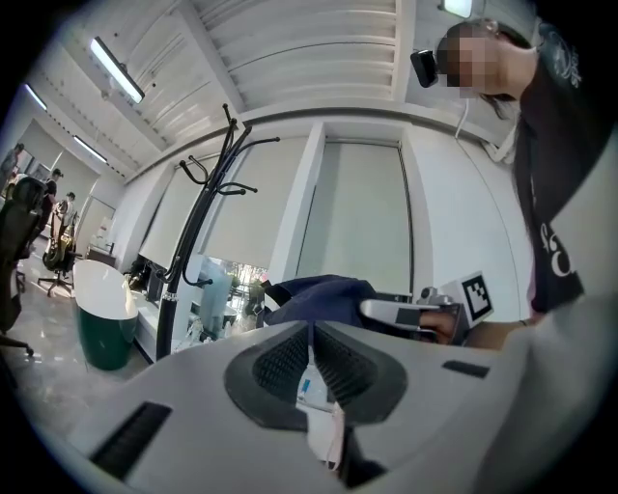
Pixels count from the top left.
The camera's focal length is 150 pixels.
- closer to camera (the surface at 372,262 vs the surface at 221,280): the surface at 372,262
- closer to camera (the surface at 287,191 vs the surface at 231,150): the surface at 231,150
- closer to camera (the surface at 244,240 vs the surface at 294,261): the surface at 294,261
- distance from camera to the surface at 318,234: 40.5 inches
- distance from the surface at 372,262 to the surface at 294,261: 19.9 inches
